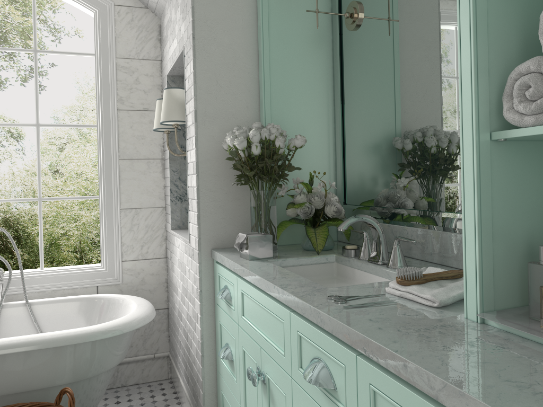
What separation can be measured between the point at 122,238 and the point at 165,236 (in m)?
0.32

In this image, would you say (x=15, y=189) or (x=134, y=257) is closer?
(x=134, y=257)

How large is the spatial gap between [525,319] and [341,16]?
1949 millimetres

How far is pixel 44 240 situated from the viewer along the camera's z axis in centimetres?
789

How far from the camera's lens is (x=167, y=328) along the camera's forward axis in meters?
3.57

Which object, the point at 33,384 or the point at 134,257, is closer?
the point at 33,384

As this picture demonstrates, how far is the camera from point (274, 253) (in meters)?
2.28

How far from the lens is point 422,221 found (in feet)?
6.40

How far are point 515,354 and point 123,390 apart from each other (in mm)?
3148

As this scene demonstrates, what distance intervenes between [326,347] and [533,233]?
598 millimetres

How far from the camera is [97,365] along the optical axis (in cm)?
250

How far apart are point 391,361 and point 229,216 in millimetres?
1626

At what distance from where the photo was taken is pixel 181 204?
3334 mm

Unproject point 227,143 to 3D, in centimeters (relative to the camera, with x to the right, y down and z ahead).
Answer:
(-21, -20, 229)

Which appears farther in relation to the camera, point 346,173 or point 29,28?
point 29,28

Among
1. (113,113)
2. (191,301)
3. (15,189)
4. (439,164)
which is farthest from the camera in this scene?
(15,189)

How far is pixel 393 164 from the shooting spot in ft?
7.08

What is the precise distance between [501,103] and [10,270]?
9.94 ft

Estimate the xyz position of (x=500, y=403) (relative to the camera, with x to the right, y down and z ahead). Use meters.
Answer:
(0.35, 0.34, 0.72)

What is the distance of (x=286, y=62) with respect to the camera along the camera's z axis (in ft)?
8.37

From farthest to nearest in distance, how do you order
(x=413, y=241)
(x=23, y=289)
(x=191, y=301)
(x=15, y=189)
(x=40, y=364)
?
(x=15, y=189), (x=23, y=289), (x=191, y=301), (x=40, y=364), (x=413, y=241)

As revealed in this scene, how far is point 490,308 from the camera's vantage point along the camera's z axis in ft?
3.67

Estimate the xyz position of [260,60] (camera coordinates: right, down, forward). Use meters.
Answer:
(-0.06, -0.66, 2.52)
